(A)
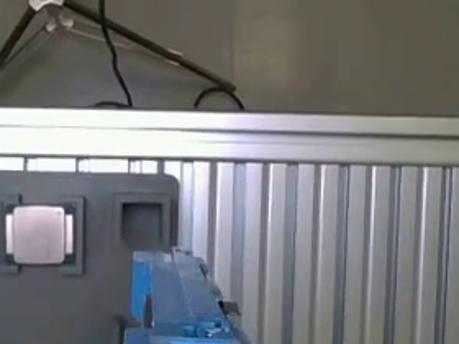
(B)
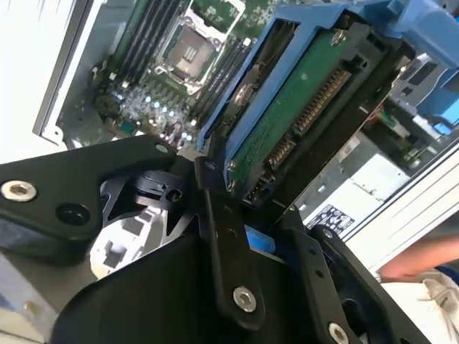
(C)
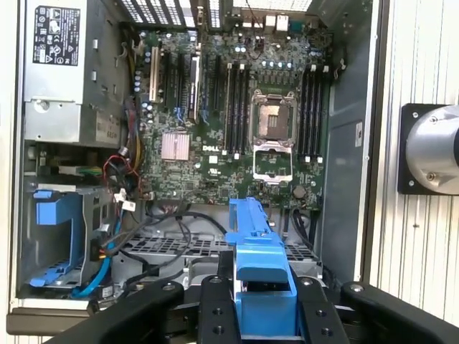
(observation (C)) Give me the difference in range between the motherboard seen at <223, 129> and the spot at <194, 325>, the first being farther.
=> By about 36.8 cm.
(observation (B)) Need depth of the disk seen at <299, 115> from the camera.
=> Estimated at 10.0 cm.
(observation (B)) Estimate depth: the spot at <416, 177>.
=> Roughly 34.8 cm.
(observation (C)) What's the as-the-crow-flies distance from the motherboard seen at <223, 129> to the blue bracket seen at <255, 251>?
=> Estimated: 37.0 cm.
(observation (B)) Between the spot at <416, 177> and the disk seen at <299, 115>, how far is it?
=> It comes to 32.4 cm.
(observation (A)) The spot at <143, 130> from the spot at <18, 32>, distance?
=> approx 57.4 cm
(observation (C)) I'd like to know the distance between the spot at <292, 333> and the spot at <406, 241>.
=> I'd say 50.9 cm.
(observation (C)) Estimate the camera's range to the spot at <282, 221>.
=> Close to 48.8 cm.
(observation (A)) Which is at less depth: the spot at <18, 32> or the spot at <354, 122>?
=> the spot at <354, 122>
